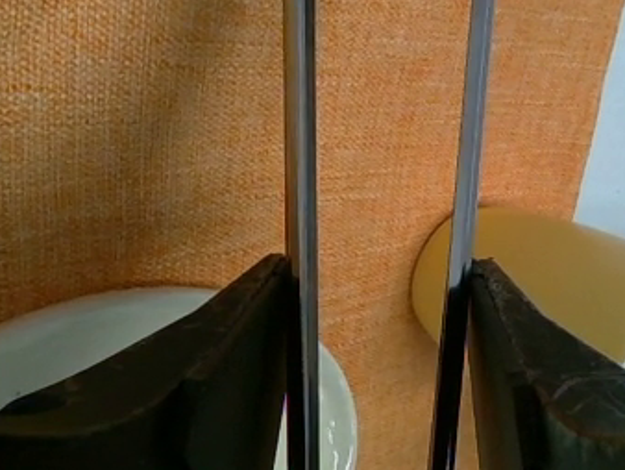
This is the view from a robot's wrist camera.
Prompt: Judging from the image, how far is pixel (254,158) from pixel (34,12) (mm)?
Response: ~78 millimeters

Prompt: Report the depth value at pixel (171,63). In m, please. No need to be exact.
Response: ~0.20 meters

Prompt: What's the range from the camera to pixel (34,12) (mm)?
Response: ~171 millimeters

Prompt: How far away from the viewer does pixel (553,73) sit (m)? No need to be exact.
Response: ~0.29 meters

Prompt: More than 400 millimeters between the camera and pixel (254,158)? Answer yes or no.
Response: No

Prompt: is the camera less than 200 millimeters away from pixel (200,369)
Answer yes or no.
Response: Yes

